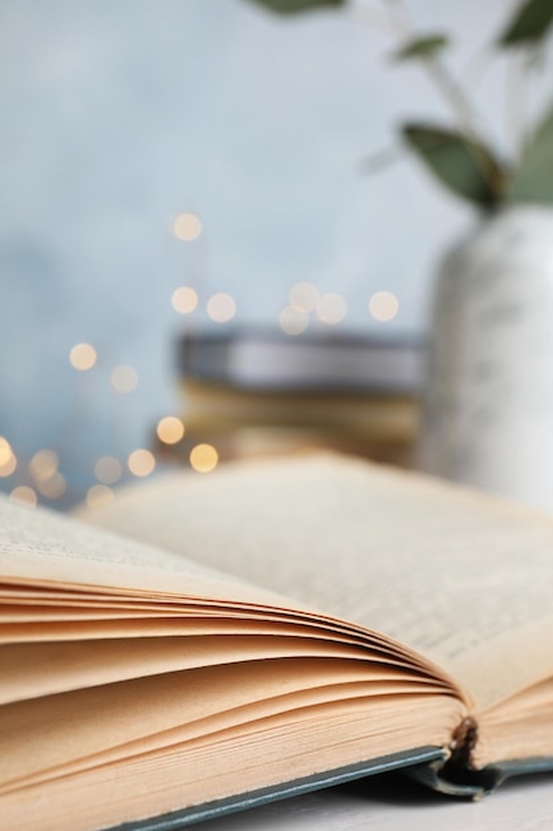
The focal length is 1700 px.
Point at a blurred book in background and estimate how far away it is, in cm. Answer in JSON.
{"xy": [297, 393], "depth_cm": 100.0}
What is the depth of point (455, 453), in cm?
85.7
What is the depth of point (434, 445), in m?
0.872
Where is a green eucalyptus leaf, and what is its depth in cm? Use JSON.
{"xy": [458, 162], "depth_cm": 87.6}
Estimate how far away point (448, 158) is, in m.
0.875
